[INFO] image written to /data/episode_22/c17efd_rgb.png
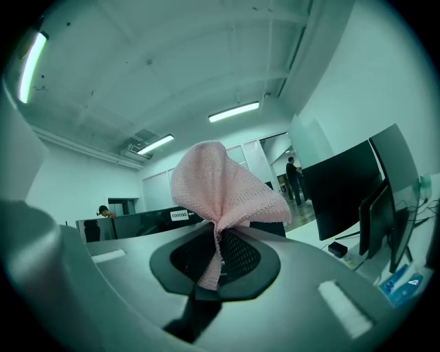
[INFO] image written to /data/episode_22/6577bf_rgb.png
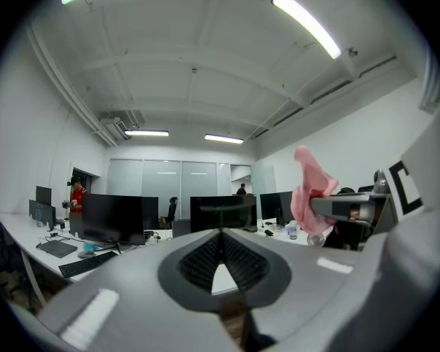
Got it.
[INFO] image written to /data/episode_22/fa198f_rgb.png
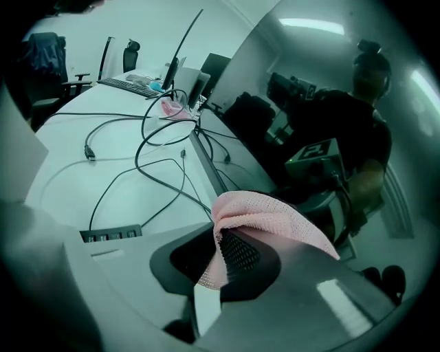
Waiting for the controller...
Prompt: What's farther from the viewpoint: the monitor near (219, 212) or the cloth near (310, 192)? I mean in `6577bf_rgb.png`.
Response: monitor

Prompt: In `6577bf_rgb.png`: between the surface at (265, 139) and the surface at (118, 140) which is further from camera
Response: surface at (265, 139)

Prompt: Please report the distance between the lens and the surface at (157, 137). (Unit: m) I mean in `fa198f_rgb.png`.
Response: 0.3

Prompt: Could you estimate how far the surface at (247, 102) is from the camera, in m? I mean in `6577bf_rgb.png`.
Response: 2.6

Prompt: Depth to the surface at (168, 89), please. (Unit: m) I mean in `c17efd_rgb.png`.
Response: 1.8

